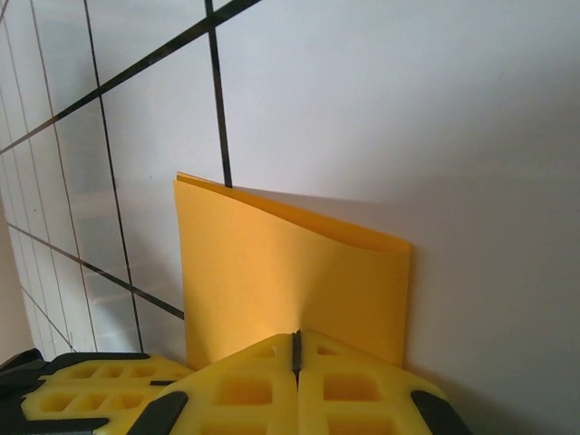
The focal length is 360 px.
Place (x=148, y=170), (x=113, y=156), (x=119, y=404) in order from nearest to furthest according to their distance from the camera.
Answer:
(x=119, y=404) < (x=148, y=170) < (x=113, y=156)

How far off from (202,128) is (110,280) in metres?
0.143

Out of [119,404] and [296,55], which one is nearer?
[296,55]

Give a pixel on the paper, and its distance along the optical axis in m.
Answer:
(290, 273), 0.094 m

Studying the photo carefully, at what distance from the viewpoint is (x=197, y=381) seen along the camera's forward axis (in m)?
0.067

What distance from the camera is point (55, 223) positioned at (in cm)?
29.5

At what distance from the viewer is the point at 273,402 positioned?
6.1cm

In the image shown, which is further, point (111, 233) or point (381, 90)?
point (111, 233)

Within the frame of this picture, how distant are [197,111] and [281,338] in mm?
74

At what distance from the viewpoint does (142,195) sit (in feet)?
0.510

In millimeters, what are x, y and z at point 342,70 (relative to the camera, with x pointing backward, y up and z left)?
(-73, 31, -11)

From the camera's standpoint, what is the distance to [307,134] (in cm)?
8.2

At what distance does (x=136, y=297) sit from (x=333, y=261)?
5.54 inches

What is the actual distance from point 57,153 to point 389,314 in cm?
26.3

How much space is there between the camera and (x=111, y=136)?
17.1cm

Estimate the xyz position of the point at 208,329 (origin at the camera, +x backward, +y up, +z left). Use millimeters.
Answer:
(-133, -40, 30)

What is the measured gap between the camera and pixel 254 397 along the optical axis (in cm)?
7.3

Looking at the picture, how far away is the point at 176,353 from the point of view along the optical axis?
16.1cm
